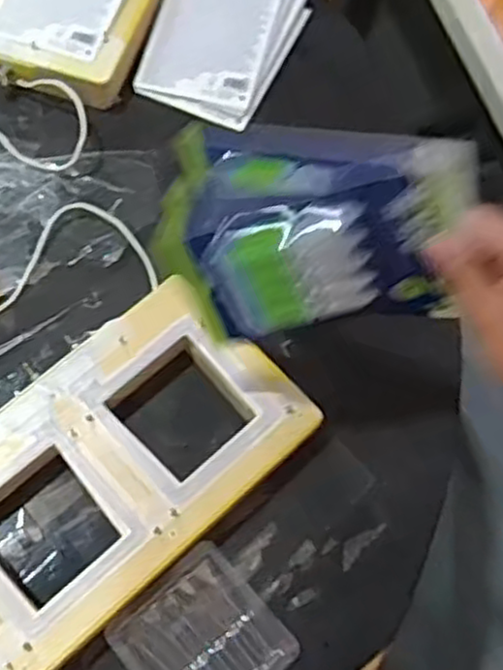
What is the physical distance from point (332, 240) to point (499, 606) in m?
1.113

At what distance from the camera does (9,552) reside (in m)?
0.536

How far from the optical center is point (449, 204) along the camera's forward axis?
0.413m

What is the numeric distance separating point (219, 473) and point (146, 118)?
1.169 feet

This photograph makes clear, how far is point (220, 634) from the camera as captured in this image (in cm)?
53.3

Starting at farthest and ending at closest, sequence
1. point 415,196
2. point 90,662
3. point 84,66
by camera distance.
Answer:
point 84,66 > point 90,662 > point 415,196

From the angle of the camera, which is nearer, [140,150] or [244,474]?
[244,474]

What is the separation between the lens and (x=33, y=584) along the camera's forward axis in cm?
52.9

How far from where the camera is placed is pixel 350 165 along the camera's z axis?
16.56 inches

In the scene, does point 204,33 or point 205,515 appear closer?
point 205,515

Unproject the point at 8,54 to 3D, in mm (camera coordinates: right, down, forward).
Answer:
(-230, -265, 669)

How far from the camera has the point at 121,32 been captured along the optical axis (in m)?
0.689

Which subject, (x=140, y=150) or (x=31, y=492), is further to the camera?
(x=140, y=150)

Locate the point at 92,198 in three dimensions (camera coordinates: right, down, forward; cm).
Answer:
(-14.7, -12.5, 65.9)

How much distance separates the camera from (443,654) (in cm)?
125.4

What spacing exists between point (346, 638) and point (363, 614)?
2.2cm

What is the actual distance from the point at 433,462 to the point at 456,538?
0.802 metres

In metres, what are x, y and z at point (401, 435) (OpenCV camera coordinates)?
(0.117, 0.081, 0.611)

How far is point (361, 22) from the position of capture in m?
1.092

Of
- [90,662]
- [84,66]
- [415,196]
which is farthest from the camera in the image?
[84,66]

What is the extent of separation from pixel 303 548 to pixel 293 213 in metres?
0.272

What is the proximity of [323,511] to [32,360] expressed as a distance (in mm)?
264

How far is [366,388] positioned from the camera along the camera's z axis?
2.019 ft
